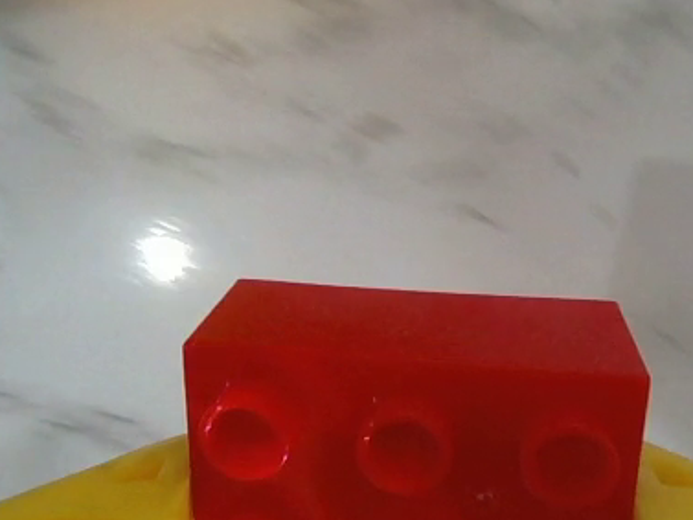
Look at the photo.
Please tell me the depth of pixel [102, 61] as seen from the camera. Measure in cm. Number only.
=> 19.5
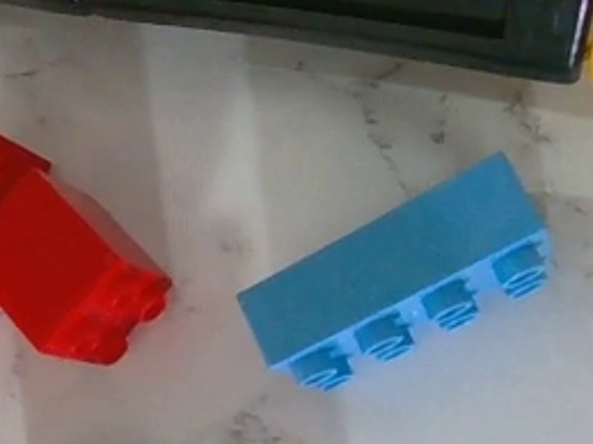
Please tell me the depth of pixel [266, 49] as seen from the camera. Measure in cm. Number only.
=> 25.2
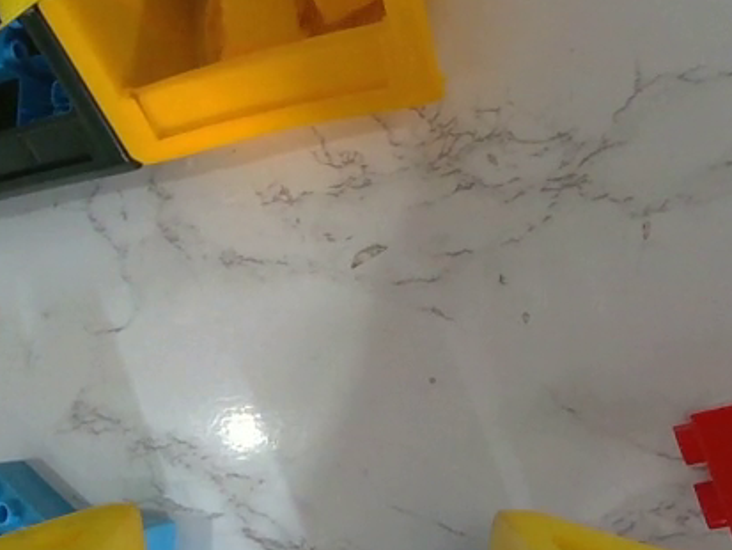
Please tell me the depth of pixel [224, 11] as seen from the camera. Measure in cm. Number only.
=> 25.3
